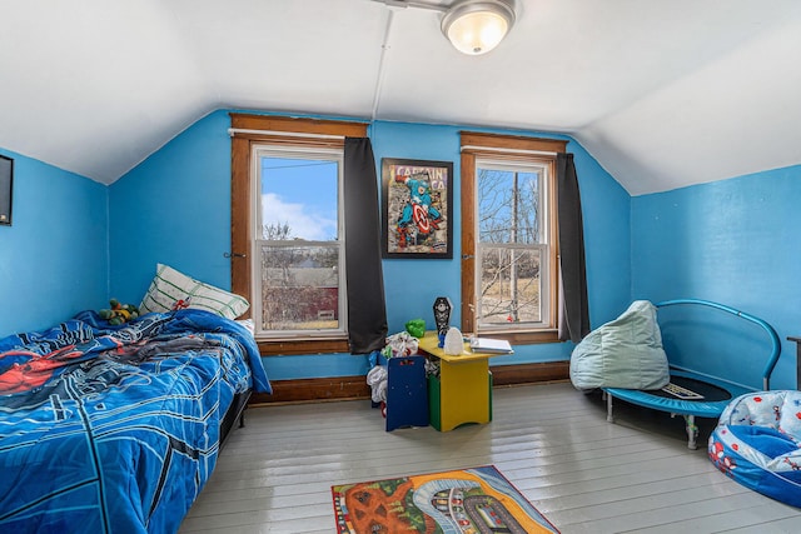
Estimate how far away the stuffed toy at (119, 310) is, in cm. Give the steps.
Edge pixels: (98, 314), (139, 311)
Actual span ≈ 29.5 cm
Span in the image = sqrt((139 - 98)^2 + (314 - 311)^2) = 41 px
Focal length ≈ 380 px
Distance = focal length * actual span / span in the image = 380 * 29.5 / 41 = 273.4 cm
